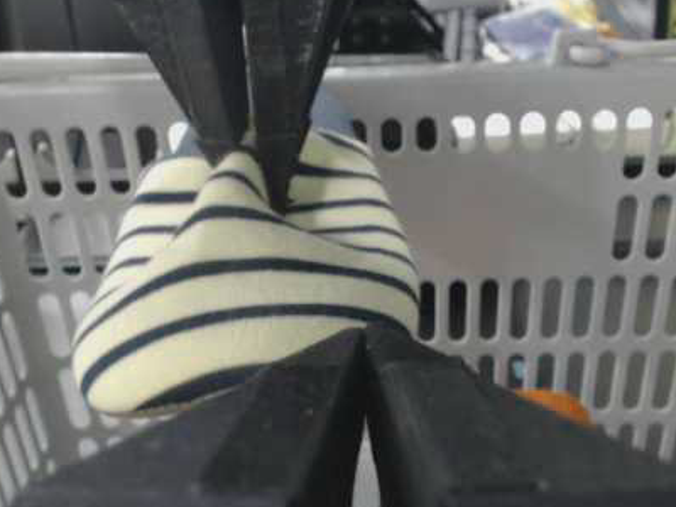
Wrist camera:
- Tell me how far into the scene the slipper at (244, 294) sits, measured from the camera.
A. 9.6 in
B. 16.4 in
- A
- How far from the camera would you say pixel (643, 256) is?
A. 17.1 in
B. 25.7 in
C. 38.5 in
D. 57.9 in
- A
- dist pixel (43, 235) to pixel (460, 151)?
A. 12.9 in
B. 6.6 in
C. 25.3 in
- B
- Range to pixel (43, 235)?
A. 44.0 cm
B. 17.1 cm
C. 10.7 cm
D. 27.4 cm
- A
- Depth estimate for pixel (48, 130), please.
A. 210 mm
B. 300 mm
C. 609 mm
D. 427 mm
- D
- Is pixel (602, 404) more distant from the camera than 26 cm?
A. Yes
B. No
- A
